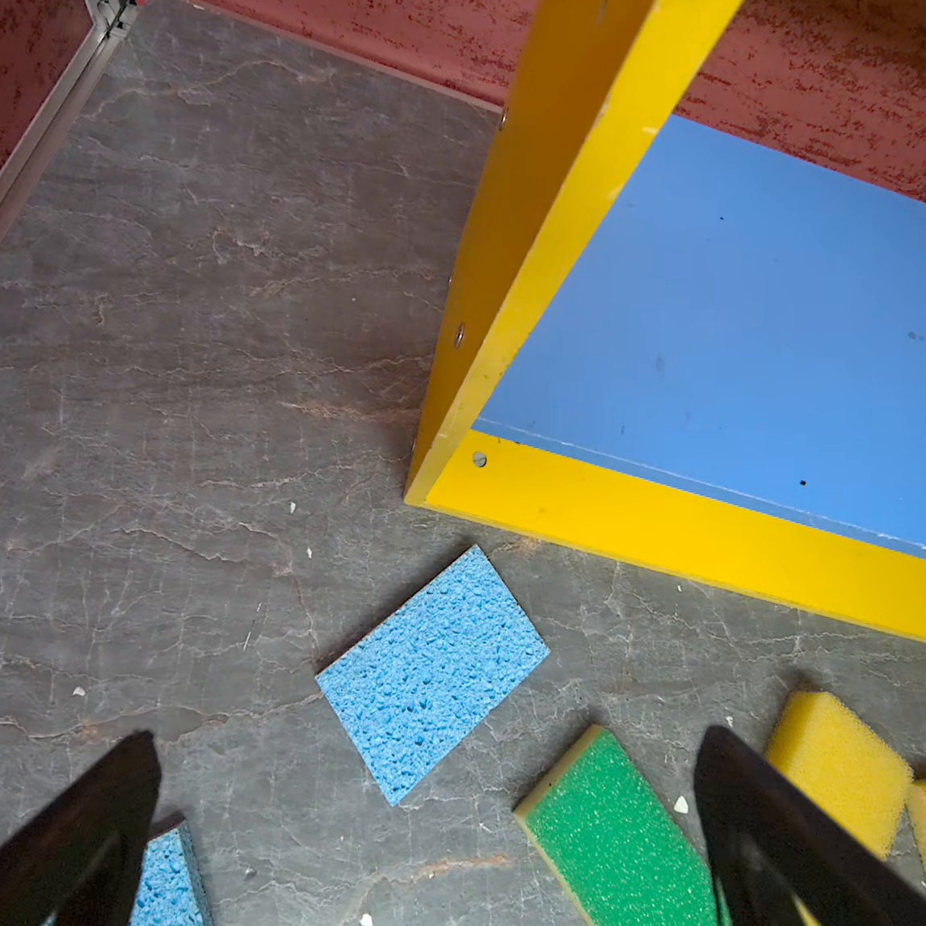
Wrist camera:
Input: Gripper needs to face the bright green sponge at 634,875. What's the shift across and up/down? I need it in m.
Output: 0.112 meters to the right and 0.236 meters down in the end effector's frame.
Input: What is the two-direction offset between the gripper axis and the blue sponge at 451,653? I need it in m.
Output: To center the blue sponge at 451,653 on the tool axis, the gripper moves 0.015 meters to the right and 0.156 meters down.
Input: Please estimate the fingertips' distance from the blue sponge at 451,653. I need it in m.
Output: My estimate: 0.234 meters.
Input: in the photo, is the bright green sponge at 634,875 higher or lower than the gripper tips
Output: In the photo, the bright green sponge at 634,875 appears lower than the gripper tips.
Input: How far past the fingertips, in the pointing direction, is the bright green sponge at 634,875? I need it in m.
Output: About 0.103 meters, forward only.
